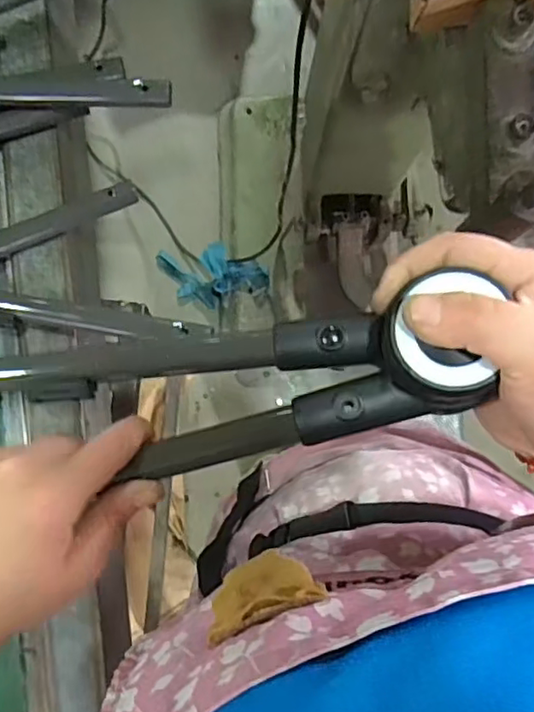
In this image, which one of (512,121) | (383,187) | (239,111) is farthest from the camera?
(239,111)

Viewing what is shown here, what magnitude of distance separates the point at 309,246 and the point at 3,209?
2.667ft

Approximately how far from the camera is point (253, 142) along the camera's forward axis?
1.306m

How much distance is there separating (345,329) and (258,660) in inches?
5.89

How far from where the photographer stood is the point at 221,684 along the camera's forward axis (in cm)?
19.8

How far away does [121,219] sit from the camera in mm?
1384

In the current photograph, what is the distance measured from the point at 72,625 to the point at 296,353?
313 millimetres

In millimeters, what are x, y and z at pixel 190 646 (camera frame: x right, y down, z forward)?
(-31, 117, 240)

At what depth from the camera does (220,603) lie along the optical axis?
24.2 cm

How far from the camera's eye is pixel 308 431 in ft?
0.944

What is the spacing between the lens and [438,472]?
40.4cm

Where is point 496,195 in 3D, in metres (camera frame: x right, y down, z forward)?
(0.162, -0.113, 0.453)

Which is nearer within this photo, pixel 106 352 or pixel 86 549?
pixel 86 549

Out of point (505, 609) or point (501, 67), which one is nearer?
point (505, 609)

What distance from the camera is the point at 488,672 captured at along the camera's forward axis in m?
0.173

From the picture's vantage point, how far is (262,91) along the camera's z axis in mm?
1372

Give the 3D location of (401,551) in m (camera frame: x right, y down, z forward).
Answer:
(0.067, 0.098, 0.305)

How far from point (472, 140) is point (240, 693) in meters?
0.450

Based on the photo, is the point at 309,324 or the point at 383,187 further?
the point at 383,187

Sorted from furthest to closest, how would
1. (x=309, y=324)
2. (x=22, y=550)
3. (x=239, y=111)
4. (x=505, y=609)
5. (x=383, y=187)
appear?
1. (x=239, y=111)
2. (x=383, y=187)
3. (x=309, y=324)
4. (x=22, y=550)
5. (x=505, y=609)

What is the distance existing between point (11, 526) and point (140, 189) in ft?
3.946

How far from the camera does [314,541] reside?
0.317 metres

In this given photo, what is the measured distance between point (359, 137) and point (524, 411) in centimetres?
74.7
